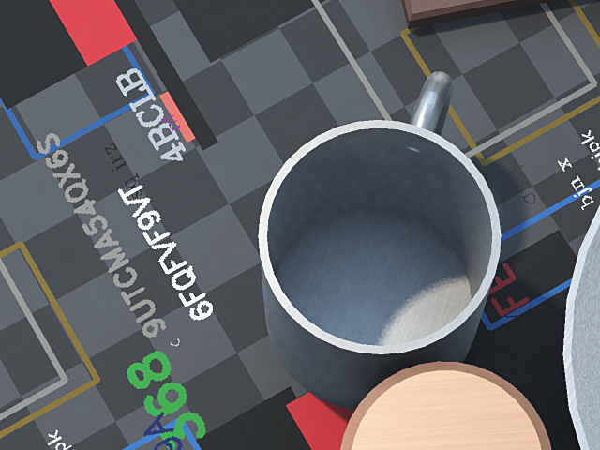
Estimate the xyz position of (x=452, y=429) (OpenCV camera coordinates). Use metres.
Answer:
(0.052, 0.070, 0.774)

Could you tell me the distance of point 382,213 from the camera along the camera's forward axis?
35.61 inches

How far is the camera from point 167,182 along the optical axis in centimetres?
91.2

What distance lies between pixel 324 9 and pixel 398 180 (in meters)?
0.10

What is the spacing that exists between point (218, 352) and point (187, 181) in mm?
72

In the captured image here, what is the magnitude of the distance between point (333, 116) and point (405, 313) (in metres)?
0.09

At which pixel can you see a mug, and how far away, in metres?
(377, 251), 0.900 metres

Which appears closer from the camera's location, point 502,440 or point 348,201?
point 502,440

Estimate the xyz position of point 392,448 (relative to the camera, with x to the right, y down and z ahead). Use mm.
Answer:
(32, 77, 773)

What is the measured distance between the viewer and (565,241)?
90.5cm

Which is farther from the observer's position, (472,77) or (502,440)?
(472,77)

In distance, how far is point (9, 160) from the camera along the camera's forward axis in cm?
91.5

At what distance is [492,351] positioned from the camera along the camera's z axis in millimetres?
894

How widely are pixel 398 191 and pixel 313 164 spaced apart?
67 millimetres

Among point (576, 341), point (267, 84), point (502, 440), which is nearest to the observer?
point (502, 440)

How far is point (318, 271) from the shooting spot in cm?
89.8

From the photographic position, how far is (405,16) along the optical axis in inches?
36.51

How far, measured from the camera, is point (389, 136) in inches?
31.94
